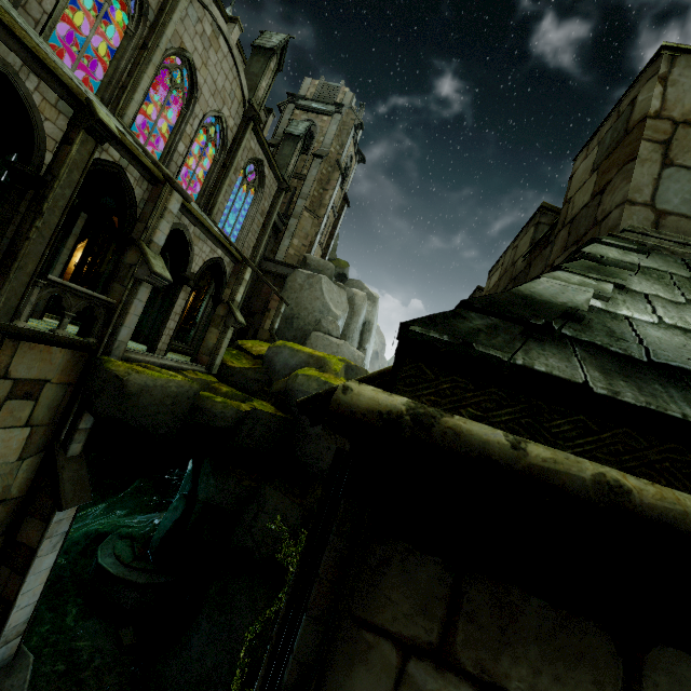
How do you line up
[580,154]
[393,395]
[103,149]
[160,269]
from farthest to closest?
1. [160,269]
2. [103,149]
3. [580,154]
4. [393,395]

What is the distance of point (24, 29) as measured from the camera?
6.53m

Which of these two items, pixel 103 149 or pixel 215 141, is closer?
pixel 103 149

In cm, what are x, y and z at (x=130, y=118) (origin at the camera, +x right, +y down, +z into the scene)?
(-732, -772, 1174)

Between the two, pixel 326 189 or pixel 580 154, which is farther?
pixel 326 189

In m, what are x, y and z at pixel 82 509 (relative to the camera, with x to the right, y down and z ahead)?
(-15.75, 9.80, 20.70)

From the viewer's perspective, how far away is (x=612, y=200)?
2.89 metres

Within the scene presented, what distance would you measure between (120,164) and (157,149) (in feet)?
61.6

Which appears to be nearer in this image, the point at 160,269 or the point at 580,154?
the point at 580,154

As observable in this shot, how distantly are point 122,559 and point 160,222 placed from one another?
1418 cm

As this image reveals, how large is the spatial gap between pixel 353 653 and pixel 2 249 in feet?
33.7

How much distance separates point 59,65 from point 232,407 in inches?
404

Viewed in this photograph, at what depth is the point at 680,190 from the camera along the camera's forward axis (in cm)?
269

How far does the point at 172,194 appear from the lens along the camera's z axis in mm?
10750

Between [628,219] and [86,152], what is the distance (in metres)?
10.6

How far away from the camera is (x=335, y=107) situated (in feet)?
91.7

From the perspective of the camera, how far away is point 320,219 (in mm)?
27656

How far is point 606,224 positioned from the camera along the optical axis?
2.86m

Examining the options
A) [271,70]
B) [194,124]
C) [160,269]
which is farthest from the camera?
[271,70]

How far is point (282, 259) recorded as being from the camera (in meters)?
26.0

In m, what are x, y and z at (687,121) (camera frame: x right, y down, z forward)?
(2.75, -1.80, 2.78)

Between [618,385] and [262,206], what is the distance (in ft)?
80.4

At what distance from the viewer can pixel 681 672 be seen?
3.43 feet
